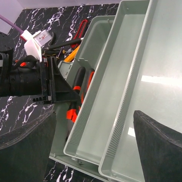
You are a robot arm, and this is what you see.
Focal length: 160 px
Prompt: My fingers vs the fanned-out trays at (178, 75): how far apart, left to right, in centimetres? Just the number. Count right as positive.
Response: 12.9

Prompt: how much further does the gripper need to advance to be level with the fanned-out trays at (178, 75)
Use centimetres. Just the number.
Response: 9.8

